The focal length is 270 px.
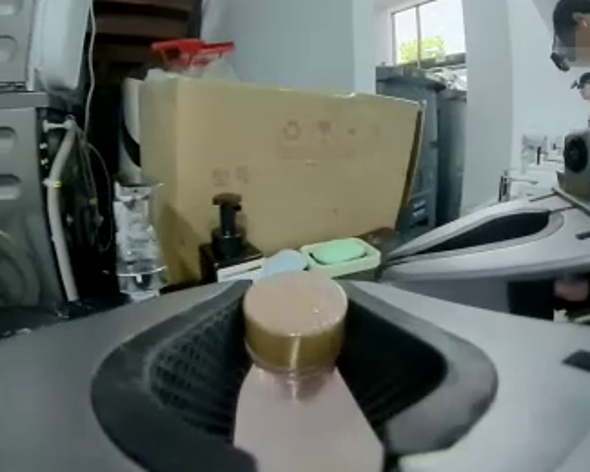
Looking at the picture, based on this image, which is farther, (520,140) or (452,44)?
(452,44)

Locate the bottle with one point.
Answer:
(300, 422)

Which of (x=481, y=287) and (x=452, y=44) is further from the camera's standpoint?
(x=452, y=44)

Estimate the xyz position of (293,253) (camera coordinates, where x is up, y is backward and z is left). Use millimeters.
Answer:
(-28, -455, 3)

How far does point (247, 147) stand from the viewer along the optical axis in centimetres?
36.5

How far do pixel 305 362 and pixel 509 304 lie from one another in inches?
3.01

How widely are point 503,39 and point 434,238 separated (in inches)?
56.59

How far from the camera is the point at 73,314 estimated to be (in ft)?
1.006

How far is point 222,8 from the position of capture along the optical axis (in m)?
1.376

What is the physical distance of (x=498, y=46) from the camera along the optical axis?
0.897m

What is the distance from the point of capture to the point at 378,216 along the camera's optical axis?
59.9 centimetres

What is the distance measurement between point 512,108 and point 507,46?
0.966 feet

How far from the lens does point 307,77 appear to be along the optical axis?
2.844 ft

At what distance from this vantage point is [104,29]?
125.9 centimetres

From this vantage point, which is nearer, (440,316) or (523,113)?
(440,316)

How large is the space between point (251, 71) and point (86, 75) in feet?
2.624

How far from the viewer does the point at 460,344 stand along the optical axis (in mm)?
67

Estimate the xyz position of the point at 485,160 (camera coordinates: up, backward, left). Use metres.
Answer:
(0.316, -1.160, -0.940)
